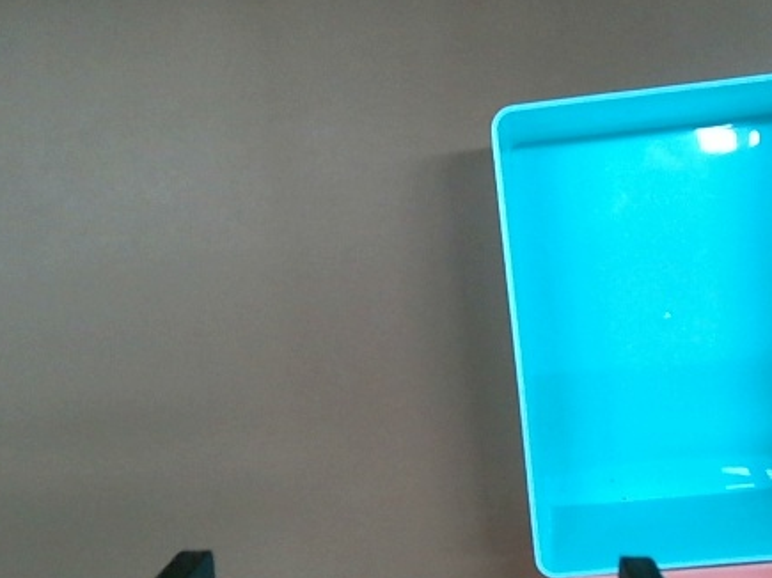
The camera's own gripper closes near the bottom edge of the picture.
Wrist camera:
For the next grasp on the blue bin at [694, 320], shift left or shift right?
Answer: right
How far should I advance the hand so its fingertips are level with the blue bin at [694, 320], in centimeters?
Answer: 38.7
